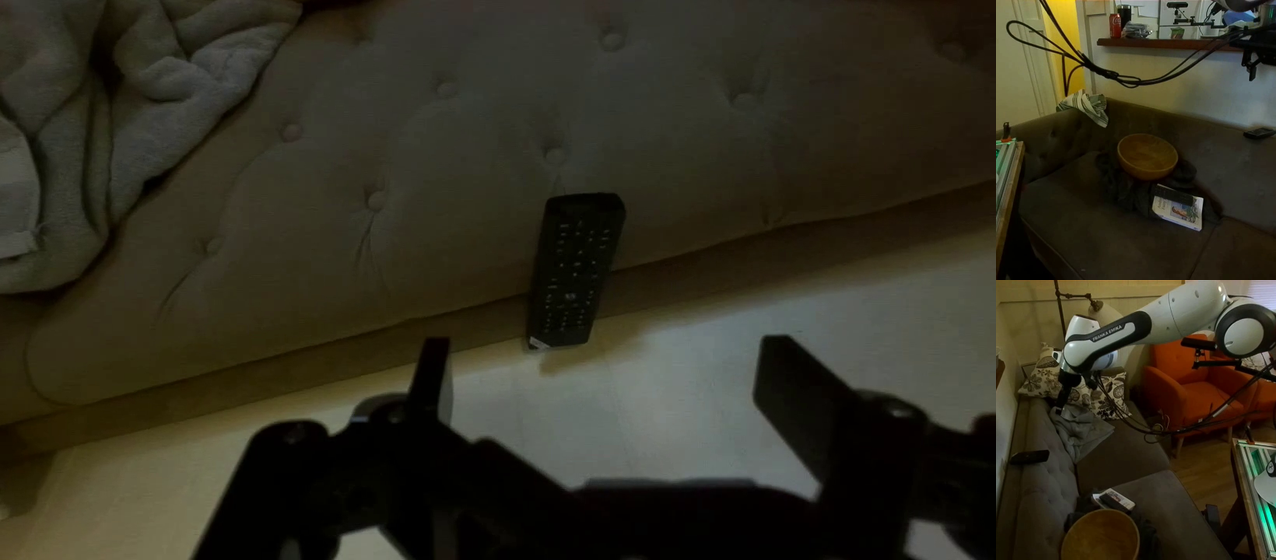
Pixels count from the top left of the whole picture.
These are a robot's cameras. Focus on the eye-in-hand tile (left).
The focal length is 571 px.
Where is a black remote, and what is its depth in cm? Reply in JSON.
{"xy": [576, 273], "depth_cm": 41.7}
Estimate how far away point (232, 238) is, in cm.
50.7
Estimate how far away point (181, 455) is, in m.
0.57
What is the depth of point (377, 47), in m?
0.59
